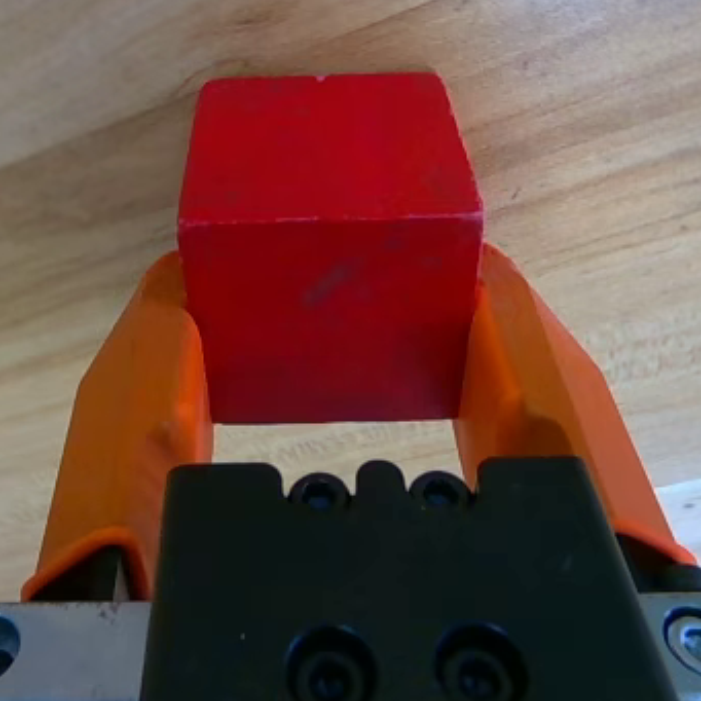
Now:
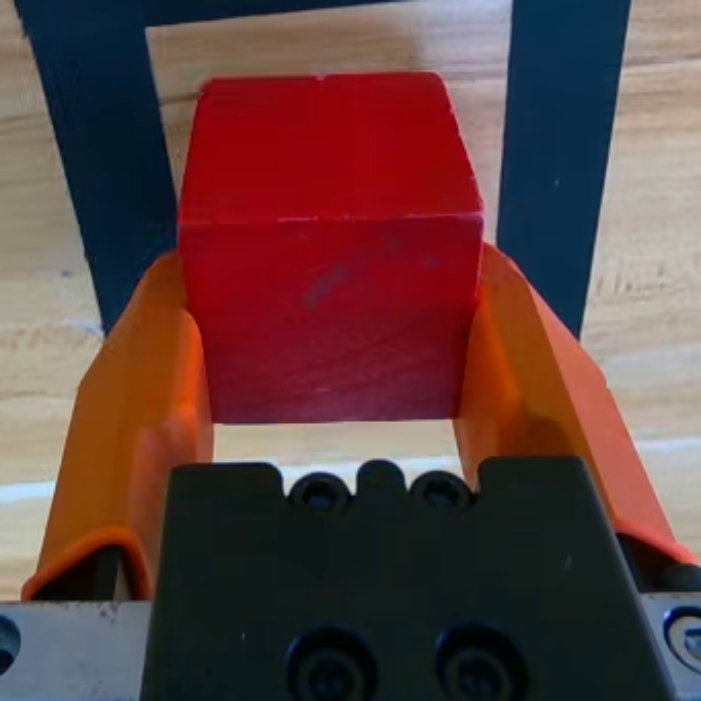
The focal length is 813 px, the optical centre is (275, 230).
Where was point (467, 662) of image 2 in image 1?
on the gripper
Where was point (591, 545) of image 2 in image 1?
on the gripper
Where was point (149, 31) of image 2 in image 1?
moved
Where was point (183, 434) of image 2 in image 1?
on the gripper
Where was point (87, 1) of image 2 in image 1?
out of view
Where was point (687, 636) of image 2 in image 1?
on the gripper
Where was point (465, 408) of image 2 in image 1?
on the gripper
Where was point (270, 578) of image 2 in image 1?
on the gripper
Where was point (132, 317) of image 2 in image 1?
on the gripper
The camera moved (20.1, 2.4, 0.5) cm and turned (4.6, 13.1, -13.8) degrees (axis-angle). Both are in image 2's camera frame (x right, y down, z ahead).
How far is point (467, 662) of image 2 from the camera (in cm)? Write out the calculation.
Same point in image 1: it moves with the camera, so can't triangulate
Depth: about 6.2 cm
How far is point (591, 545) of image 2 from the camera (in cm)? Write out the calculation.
Same point in image 1: it moves with the camera, so can't triangulate
Depth: about 6.8 cm
